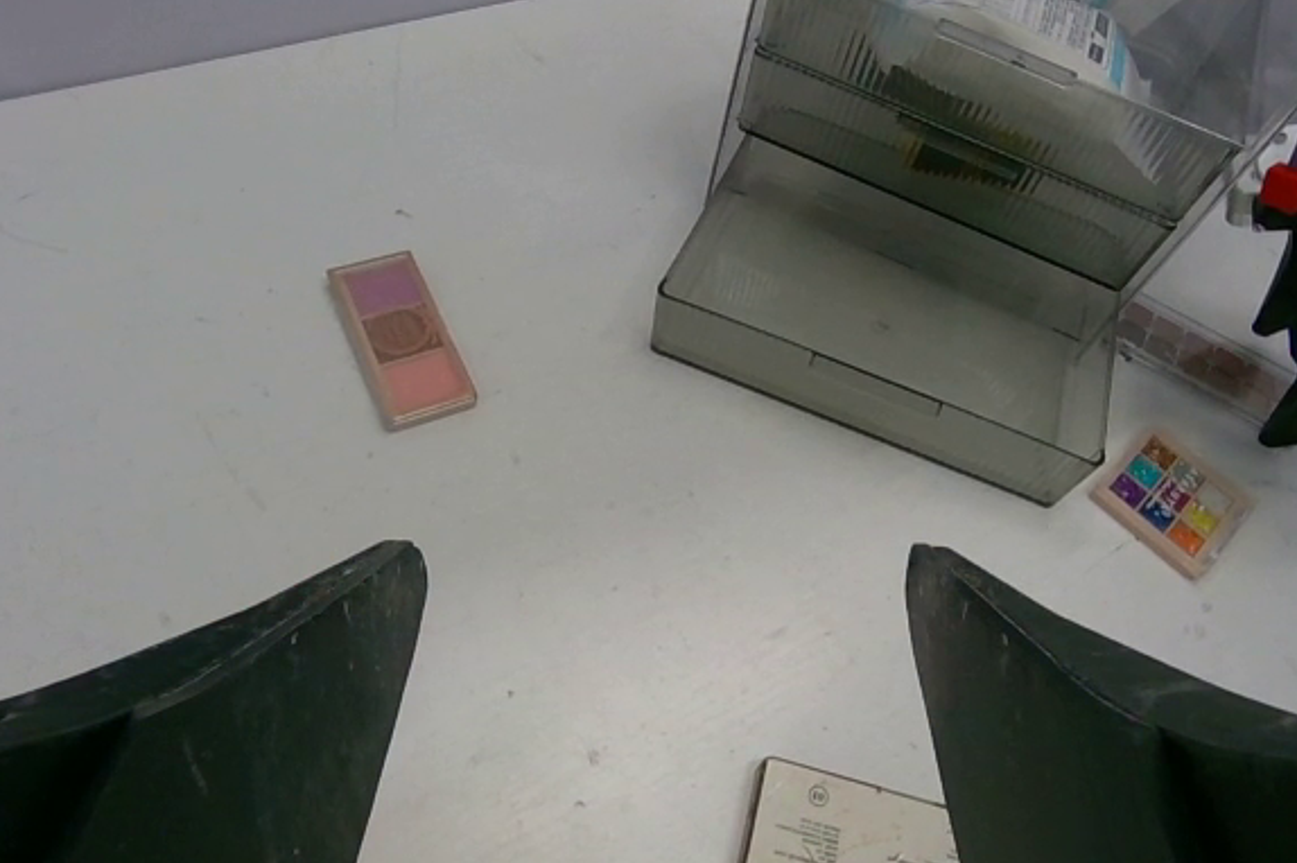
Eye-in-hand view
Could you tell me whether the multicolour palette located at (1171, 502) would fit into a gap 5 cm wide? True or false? false
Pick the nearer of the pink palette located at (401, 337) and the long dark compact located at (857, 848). the long dark compact
